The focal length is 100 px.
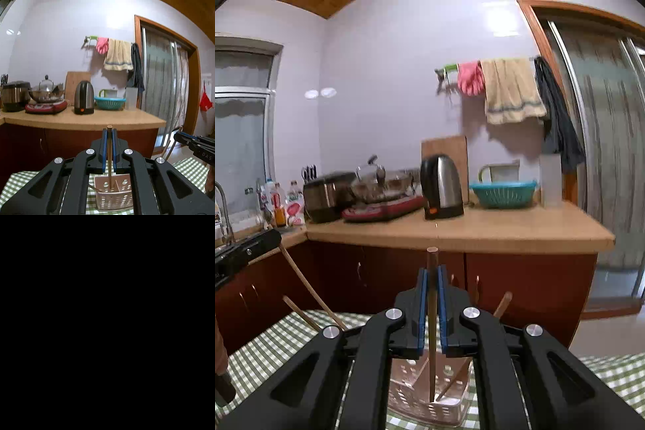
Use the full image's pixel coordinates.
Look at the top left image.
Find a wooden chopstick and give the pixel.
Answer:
(109, 165)

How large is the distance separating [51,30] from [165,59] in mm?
1756

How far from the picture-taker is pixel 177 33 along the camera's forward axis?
42.27 inches

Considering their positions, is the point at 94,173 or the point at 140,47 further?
the point at 140,47

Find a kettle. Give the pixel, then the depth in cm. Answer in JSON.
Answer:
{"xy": [84, 97], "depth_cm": 64.5}

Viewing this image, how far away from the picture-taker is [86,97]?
2.154 feet

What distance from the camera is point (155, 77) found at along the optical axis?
1.440m

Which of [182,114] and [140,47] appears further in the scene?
[182,114]

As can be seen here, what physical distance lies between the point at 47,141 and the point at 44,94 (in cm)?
32.4

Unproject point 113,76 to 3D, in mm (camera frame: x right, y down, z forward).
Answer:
(64, -329, 1063)

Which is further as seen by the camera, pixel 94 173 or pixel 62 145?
pixel 62 145

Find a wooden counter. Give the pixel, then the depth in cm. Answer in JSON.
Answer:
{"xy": [80, 119], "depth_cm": 57.7}

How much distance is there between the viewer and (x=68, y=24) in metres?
0.854

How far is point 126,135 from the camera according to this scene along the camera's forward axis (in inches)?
22.80

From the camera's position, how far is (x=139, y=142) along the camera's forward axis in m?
0.611

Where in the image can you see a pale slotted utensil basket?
(114, 198)

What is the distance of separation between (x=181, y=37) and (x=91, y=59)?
5.403 feet

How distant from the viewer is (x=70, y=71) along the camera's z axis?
0.958 meters

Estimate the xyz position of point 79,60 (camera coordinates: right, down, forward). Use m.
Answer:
(-0.296, -0.492, 0.972)

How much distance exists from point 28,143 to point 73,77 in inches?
28.99

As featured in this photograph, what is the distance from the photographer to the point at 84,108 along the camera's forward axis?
0.659 metres

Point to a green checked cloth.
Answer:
[190, 170]
